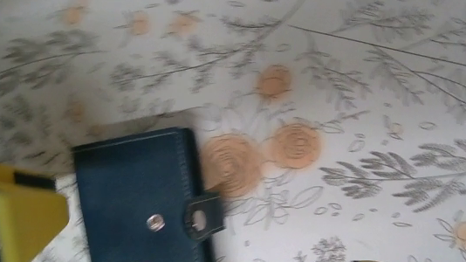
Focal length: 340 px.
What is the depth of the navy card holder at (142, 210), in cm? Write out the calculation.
Real span ≈ 8.6 cm
Edge pixels: (87, 239), (223, 213)
Apparent span = √((223 − 87)² + (239 − 213)²) = 138 px
Depth = focal length × real span ÷ apparent span = 340 × 8.6 ÷ 138 = 21.2 cm
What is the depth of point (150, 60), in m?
0.212
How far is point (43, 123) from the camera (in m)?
0.225
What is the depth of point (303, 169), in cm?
19.9
